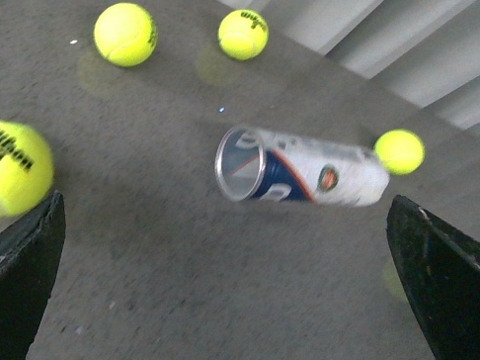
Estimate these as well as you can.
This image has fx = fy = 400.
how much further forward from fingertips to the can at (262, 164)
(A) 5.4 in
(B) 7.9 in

(B) 7.9 in

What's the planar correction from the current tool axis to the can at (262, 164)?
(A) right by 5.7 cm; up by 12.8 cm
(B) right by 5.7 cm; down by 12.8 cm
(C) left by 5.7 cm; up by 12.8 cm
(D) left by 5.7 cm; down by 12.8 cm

(B) right by 5.7 cm; down by 12.8 cm

